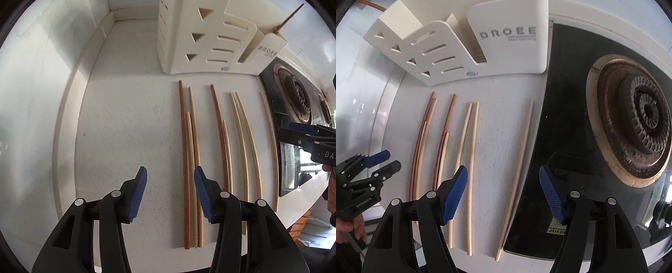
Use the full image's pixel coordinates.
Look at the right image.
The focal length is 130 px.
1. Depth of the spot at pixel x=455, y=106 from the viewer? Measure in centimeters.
Roughly 19.1 cm.
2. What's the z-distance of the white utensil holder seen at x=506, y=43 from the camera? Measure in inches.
Roughly 4.7 in.
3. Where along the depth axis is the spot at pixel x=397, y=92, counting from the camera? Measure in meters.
Roughly 0.218 m.
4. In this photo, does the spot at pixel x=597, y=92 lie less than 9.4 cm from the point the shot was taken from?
No.
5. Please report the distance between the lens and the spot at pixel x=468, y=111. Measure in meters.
Roughly 0.182 m.
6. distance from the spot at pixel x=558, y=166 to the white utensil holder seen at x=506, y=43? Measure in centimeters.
Roughly 15.4 cm.
